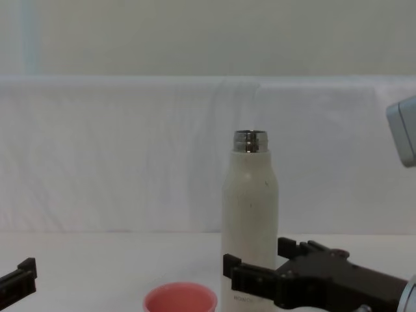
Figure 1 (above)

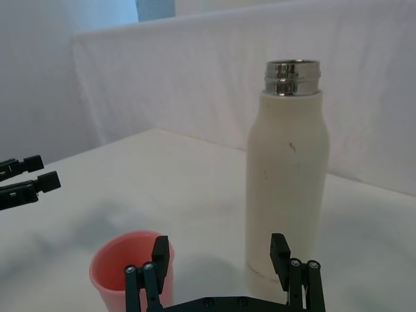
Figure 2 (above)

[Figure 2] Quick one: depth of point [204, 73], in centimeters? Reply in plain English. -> Looks like 62.5 centimeters.
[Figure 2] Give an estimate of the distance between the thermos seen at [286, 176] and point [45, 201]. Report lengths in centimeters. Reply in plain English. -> Somewhere around 48.8 centimeters.
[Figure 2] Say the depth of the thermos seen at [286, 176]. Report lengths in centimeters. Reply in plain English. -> The depth is 19.7 centimeters.
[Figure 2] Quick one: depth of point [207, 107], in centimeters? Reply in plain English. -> The depth is 66.0 centimeters.
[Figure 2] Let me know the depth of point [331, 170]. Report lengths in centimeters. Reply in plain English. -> Its depth is about 50.2 centimeters.
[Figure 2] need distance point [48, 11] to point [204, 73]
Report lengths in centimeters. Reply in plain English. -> I get 65.1 centimeters.
